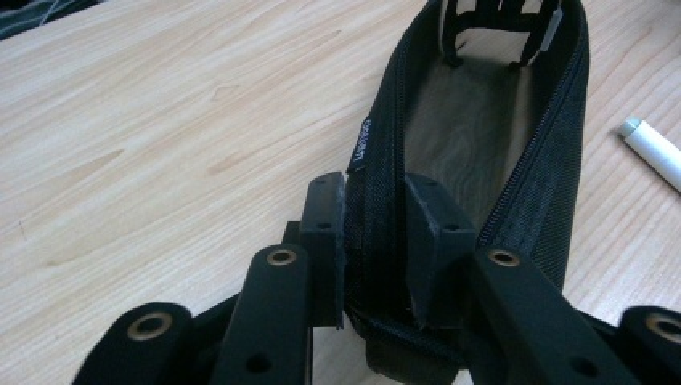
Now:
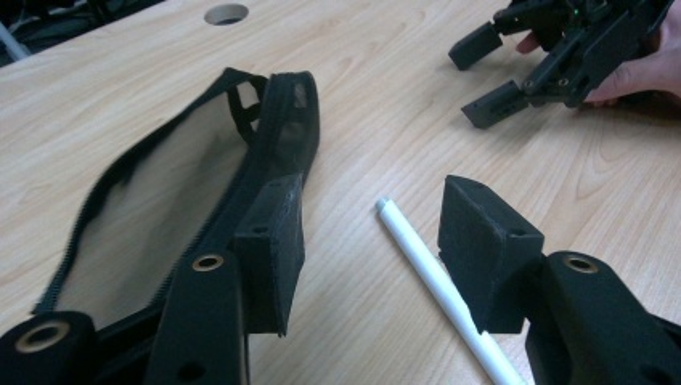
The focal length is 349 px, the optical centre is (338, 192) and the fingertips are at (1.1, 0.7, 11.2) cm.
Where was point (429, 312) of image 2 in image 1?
out of view
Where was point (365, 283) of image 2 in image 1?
[622, 206]
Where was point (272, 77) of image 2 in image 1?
out of view
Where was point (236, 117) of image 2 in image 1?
[447, 26]
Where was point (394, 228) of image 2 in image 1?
[650, 153]
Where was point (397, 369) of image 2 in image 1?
out of view
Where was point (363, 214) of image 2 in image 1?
[599, 136]
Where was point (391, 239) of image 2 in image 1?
[644, 165]
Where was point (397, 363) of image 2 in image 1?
out of view
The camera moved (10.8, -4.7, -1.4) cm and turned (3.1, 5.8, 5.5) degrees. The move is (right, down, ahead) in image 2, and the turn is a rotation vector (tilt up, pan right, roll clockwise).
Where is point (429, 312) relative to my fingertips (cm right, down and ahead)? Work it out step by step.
In image 1: out of view, so can't triangulate
Estimated depth: about 18.7 cm
Right of the camera = (x - centre x) * depth / focal length = (429 - 338) * 18.7 / 349 = 4.9 cm
Down from the camera = (y - centre y) * depth / focal length = (312 - 192) * 18.7 / 349 = 6.4 cm
From the fingertips = (right, down, depth) - fingertips = (4.9, 6.4, 18.7) - (1.1, 0.7, 11.2) = (3.8, 5.7, 7.5) cm
Between the fingers? no
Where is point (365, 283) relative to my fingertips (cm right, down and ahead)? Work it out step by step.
In image 1: (622, 206)
Lens distortion: small
With the camera's turn undone = (622, 206) rotated by (-3.1, -5.8, -5.5) degrees = (569, 199)
Parallax in x = 569 - 365 = 204 px
Pixels from centre = 569 - 338 = 231 px
Depth = (focal length * move right - pixels from centre * move ahead) / parallax = (349 * 10.8 - 231 * (-1.4)) / 204 = (3769.2 - (-323.4)) / 204 = 4092.6 / 204 = 20.1 cm
Right of the camera = (x - centre x) * depth / focal length = (365 - 338) * 20.1 / 349 = 1.6 cm
Down from the camera = (y - centre y) * depth / focal length = (283 - 192) * 20.1 / 349 = 5.2 cm
From the fingertips = (right, down, depth) - fingertips = (1.6, 5.2, 20.1) - (1.1, 0.7, 11.2) = (0.5, 4.5, 8.9) cm
Between the fingers? no
